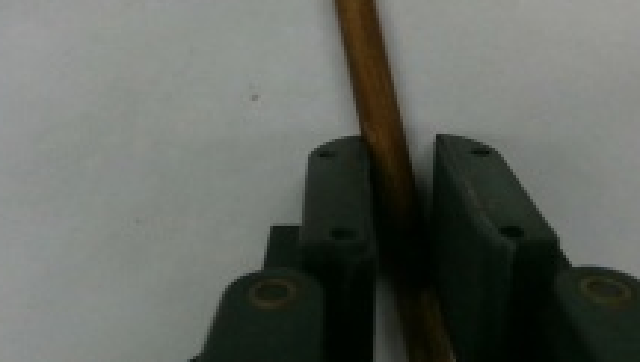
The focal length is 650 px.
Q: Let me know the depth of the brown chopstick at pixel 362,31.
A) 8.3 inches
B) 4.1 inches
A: B) 4.1 inches
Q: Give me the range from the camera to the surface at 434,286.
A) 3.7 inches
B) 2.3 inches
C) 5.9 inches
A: A) 3.7 inches
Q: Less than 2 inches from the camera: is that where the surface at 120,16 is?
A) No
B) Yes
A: A) No
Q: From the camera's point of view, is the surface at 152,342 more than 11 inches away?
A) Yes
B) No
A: B) No
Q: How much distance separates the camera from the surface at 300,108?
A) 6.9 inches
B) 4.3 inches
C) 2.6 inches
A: B) 4.3 inches
